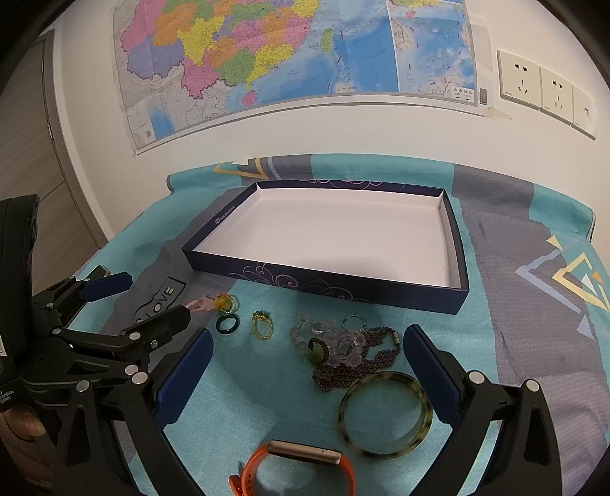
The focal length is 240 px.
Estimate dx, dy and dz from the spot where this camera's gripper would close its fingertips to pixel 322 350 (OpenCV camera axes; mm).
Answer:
(9, 22, 21)

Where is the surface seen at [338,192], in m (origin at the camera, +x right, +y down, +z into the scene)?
(0.047, -0.104, 0.330)

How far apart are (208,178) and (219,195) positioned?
113mm

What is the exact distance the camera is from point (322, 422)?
12.7cm

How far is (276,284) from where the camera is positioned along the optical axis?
0.735ft

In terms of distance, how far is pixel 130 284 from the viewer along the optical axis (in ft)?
0.601

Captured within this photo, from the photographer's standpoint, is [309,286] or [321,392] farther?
[309,286]

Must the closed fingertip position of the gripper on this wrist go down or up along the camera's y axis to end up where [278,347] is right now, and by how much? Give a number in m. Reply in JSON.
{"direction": "down", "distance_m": 0.030}

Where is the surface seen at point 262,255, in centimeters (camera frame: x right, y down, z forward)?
(-5.0, -1.0, 26.4)

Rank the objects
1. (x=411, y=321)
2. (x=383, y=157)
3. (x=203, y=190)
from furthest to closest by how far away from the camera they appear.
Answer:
(x=203, y=190)
(x=383, y=157)
(x=411, y=321)

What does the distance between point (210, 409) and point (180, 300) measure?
134 millimetres

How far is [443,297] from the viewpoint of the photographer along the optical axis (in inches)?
6.25

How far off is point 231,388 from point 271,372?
3.4 centimetres

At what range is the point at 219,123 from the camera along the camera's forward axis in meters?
0.419

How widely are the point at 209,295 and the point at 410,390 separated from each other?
209 mm

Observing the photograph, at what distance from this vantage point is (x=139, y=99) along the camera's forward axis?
1.366ft

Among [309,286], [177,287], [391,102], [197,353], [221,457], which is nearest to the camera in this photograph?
[197,353]

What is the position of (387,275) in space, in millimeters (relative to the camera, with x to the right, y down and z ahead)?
(77, 11, 213)

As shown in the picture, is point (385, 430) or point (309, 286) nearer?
point (385, 430)

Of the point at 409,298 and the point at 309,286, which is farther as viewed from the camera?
the point at 309,286

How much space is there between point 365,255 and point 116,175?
1037 millimetres

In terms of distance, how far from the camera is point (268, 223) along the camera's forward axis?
315 mm

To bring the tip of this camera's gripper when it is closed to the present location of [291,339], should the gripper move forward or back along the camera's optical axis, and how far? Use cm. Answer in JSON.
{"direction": "forward", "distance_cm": 5.1}

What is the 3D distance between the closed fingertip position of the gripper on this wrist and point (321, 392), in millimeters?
55

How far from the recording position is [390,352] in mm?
156

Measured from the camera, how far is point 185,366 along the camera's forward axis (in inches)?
3.05

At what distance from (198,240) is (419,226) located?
27.7 centimetres
